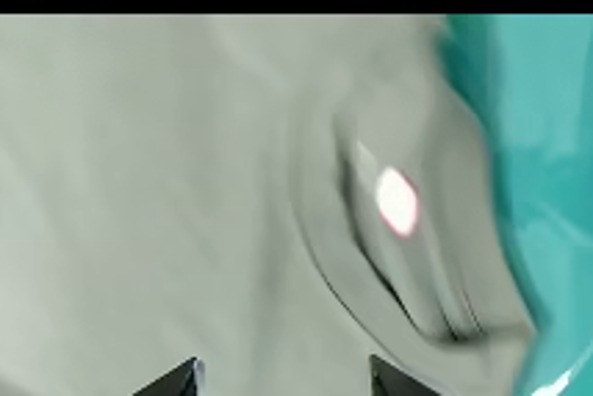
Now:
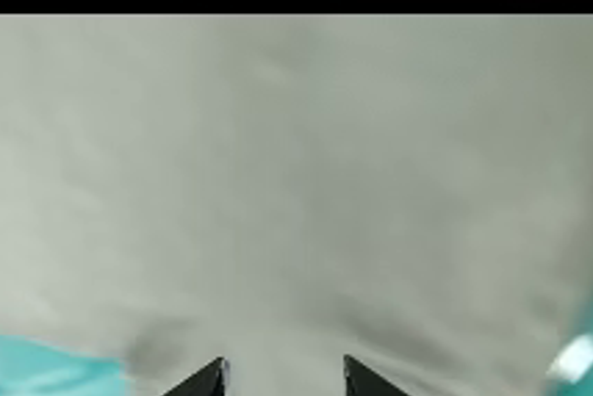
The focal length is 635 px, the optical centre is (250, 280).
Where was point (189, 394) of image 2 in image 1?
on the gripper
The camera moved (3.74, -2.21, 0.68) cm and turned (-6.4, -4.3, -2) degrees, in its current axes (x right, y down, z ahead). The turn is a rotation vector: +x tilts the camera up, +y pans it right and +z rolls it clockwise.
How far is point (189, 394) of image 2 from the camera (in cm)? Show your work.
In image 1: it moves with the camera, so can't triangulate
Depth: about 14.1 cm
